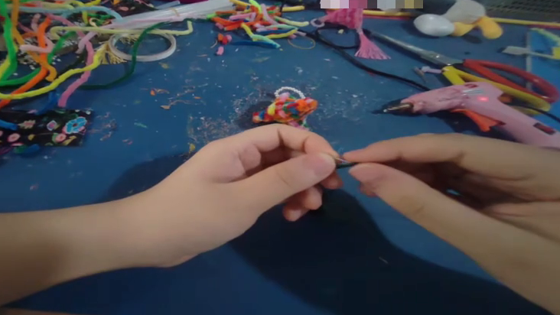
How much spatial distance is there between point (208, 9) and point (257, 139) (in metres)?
0.34

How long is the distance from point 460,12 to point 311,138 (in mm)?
466

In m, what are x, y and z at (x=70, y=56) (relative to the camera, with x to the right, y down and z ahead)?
(-0.244, -0.153, 0.207)

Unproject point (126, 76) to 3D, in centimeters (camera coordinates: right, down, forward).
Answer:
(-16.9, -11.6, 22.1)

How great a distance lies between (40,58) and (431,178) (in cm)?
37.3

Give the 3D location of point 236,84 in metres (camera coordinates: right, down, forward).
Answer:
(-0.047, -0.109, 0.263)

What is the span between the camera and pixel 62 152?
170mm

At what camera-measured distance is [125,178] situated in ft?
0.60

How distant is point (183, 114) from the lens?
0.22m

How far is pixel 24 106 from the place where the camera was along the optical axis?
17.1cm

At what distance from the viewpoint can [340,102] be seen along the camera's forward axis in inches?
11.56

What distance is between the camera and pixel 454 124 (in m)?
0.33

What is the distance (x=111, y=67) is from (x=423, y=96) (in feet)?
1.15

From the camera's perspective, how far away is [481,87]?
324mm

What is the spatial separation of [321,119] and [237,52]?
159mm

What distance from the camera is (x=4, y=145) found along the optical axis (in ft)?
0.50

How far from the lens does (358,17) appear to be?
362 millimetres

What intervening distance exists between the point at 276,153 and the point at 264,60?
205mm
